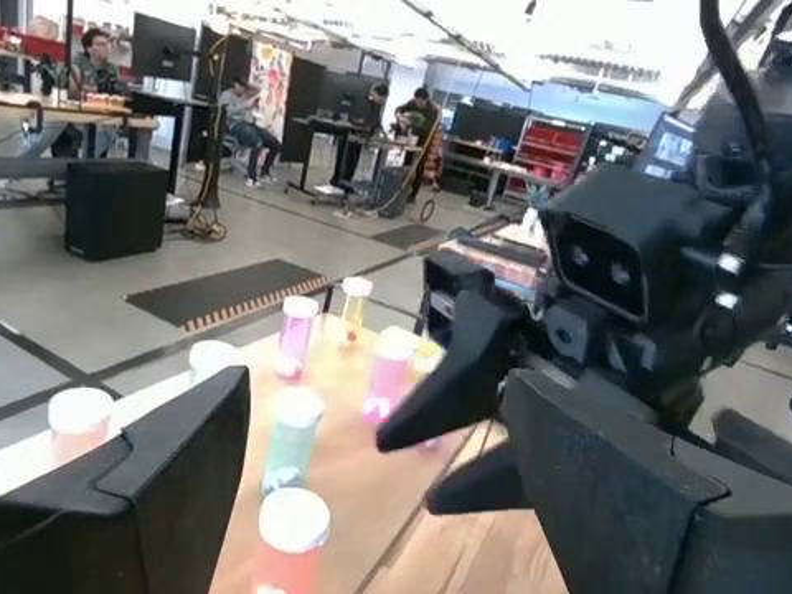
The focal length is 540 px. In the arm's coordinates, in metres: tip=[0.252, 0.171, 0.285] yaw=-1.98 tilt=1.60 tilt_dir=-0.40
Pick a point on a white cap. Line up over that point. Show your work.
White cap: at (294, 512)
Going straight down, the gripper lands: below the picture
Error right in the picture ≈ -0.010 m
Error up in the picture ≈ 0.071 m
Picture right, in the arm's axes = (cos(yaw), sin(yaw)) = (cos(-1.98), sin(-1.98)) = (-0.398, -0.917)
Picture up, in the arm's axes = (-sin(yaw), cos(yaw)) = (0.917, -0.398)
Move = error right × picture right + error up × picture up = -0.010 × (-0.398, -0.917) + 0.071 × (0.917, -0.398) = (0.069, -0.019) m
Goal = tip + move = (0.252, 0.171) + (0.069, -0.019) = (0.321, 0.152) m
Distance to move = √(0.069² + (-0.019)²) = 0.072 m
Lined up before the move (within 0.02 m)? 0.072 ≥ 0.02, so no
